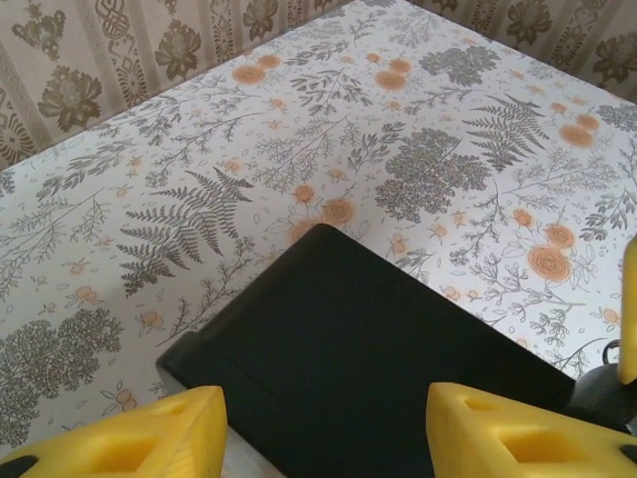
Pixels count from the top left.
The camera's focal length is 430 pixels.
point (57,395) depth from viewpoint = 11.6 inches
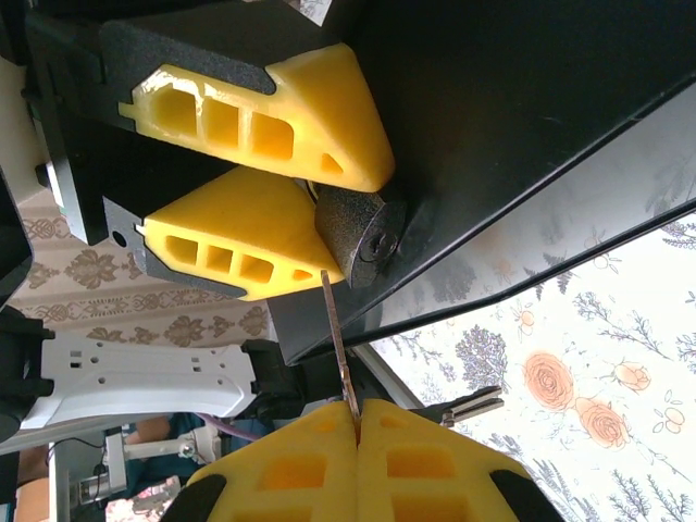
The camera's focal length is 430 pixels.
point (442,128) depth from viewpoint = 4.0 inches
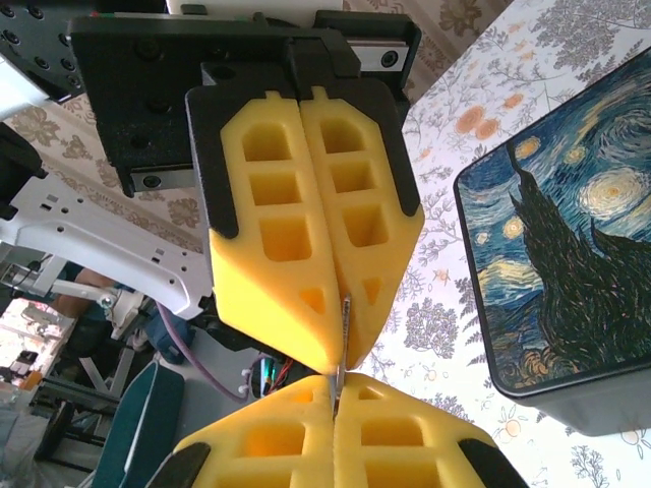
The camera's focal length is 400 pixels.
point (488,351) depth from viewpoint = 8.4 inches
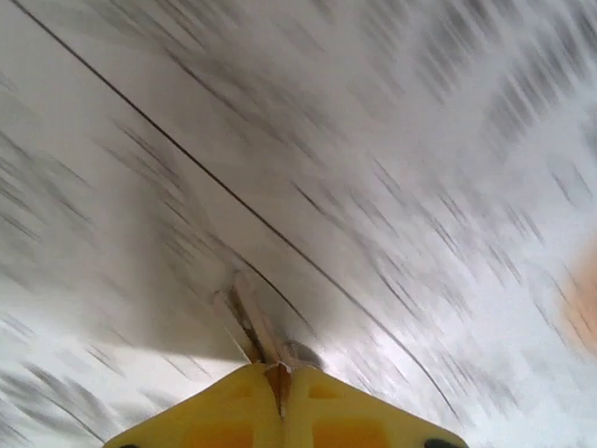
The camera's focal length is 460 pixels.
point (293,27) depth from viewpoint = 3.0 inches
